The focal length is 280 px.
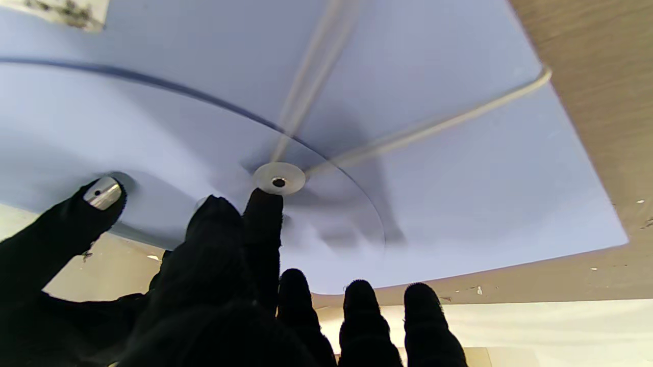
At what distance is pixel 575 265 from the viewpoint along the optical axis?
0.842ft

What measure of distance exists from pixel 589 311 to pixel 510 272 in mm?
168

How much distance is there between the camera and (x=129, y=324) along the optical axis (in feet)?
0.48

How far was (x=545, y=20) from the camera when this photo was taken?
0.09 metres

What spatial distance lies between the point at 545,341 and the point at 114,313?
0.46m

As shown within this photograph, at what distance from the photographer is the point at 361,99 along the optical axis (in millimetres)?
91

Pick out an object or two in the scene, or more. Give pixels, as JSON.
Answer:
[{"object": "round string-tie disc", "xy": [279, 178]}, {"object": "envelope", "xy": [459, 178]}]

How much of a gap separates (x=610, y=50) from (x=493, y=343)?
0.40 meters

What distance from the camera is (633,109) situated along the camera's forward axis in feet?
0.36

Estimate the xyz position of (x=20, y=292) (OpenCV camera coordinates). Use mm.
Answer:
(-123, 44, 114)

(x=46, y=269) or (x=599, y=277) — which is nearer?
(x=46, y=269)

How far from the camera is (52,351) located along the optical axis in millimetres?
121

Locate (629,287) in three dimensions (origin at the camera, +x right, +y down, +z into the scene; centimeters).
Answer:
(33.9, 10.6, 29.3)

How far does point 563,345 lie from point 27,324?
0.50m

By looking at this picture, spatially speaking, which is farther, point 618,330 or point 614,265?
point 618,330

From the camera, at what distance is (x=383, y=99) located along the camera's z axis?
0.298 feet

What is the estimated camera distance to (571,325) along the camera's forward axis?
1.127ft

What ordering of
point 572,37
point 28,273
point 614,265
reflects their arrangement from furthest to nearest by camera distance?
1. point 614,265
2. point 28,273
3. point 572,37
